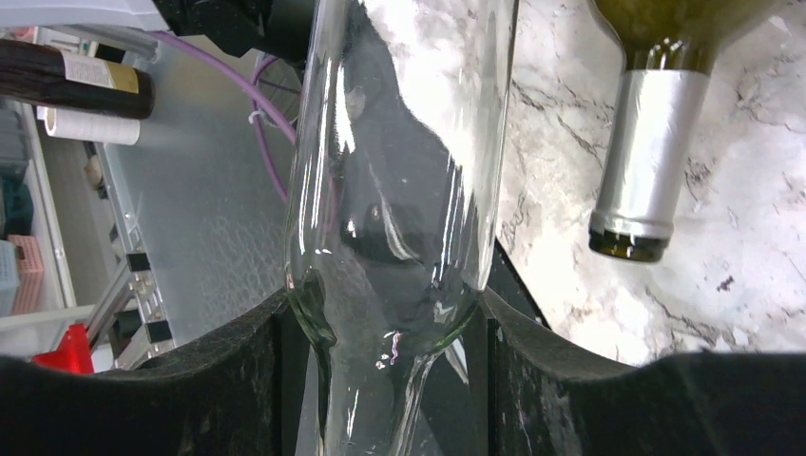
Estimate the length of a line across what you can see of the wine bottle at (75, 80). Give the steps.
Physical span: about 6.8 cm
Opposite edges: (70, 107), (80, 55)
Span in pixels = sqrt((80 - 70)^2 + (107 - 55)^2) = 53 px
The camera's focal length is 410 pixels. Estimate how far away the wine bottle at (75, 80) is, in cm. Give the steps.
Distance = focal length * physical span / span in pixels = 410 * 6.8 / 53 = 52.6 cm
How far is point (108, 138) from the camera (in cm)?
61.2
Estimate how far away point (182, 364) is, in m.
0.070
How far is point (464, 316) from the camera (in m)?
0.108
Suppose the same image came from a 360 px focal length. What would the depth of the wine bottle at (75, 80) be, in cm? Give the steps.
Distance = focal length * physical span / span in pixels = 360 * 6.8 / 53 = 46.2 cm
